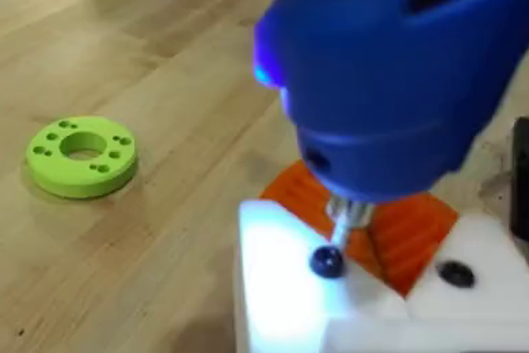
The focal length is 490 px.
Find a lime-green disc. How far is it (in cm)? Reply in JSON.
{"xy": [80, 154], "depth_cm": 43.0}
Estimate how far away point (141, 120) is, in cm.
48.5
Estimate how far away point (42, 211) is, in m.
0.378
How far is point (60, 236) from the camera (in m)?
0.359
